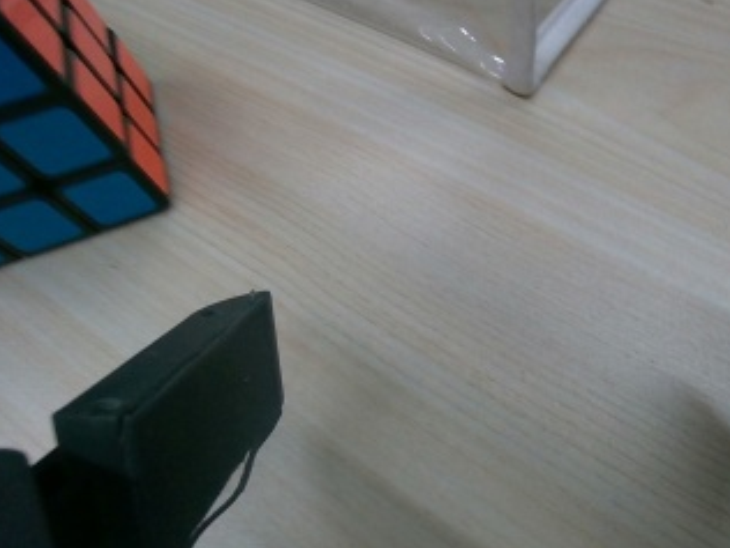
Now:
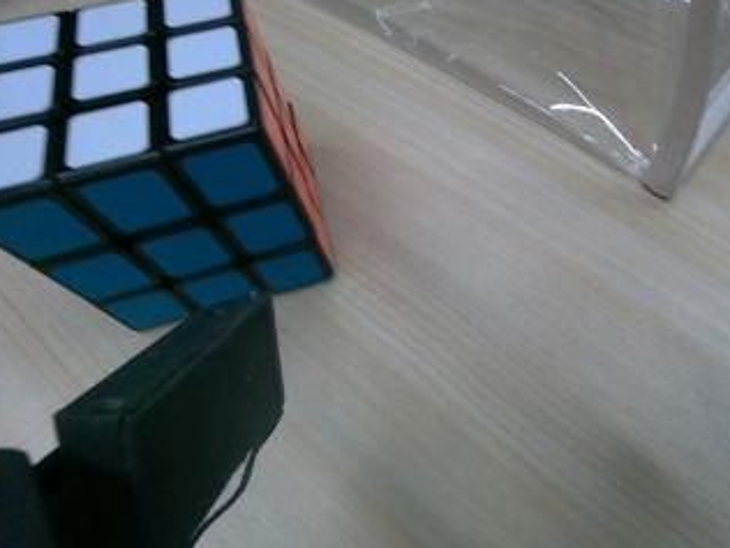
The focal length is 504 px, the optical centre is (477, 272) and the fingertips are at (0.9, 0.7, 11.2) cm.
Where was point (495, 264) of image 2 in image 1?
[345, 177]
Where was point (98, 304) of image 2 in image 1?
out of view
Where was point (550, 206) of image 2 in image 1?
[406, 117]
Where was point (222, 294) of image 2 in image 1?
[37, 233]
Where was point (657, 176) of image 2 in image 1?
[513, 74]
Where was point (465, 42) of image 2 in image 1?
out of view
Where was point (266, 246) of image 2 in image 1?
[67, 166]
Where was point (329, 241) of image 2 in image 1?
[164, 172]
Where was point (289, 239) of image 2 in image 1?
[93, 157]
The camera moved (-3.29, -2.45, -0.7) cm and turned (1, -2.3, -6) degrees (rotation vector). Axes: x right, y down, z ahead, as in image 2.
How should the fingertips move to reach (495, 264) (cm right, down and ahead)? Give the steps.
Match in image 1: (345, 177)
Lens distortion: small
Without the rotation = (345, 177) rotated by (-1, 2.3, 6) degrees = (377, 175)
Parallax in x = 377 − 495 = -118 px
Pixels from centre = 377 − 477 = -100 px
Depth = (focal length × move right − pixels from centre × move ahead) ÷ parallax = (504 × (-3.29) − (-100) × (-0.7)) ÷ (-118) = (-1658.16 − 70) ÷ (-118) = -1728.16 ÷ (-118) = 14.6 cm
Right of the camera = (x − centre x) × depth ÷ focal length = (495 − 477) × 14.6 ÷ 504 = 0.5 cm
Down from the camera = (y − centre y) × depth ÷ focal length = (264 − 272) × 14.6 ÷ 504 = -0.2 cm
From the fingertips = (right, down, depth) − fingertips = (0.5, -0.2, 14.6) − (0.9, 0.7, 11.2) = (-0.4, -0.9, 3.4) cm
Between the fingers? no
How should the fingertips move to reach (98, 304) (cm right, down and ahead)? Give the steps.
Match in image 1: out of view, so can't triangulate
Estimated depth ≈ 11.9 cm
Right of the camera ≈ -9.1 cm
Down from the camera ≈ 0.8 cm
From the fingertips = (right, down, depth) − fingertips = (-9.1, 0.8, 11.9) − (0.9, 0.7, 11.2) = (-10.0, 0.1, 0.7) cm
Between the fingers? no
